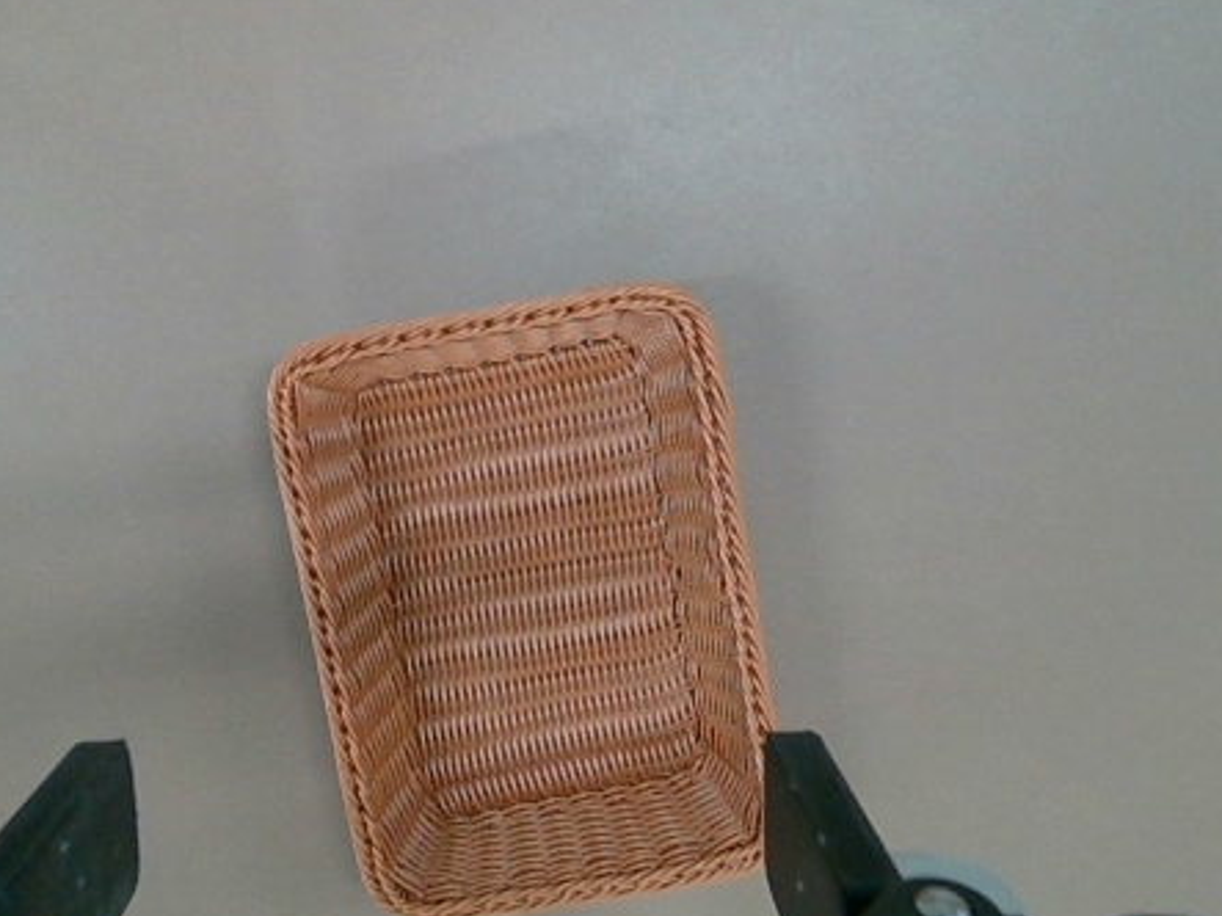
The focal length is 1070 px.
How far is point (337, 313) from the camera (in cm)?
62.7
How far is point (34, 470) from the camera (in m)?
0.644
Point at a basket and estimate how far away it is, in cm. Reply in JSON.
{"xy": [506, 478], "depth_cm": 63.1}
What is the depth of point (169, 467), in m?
0.641
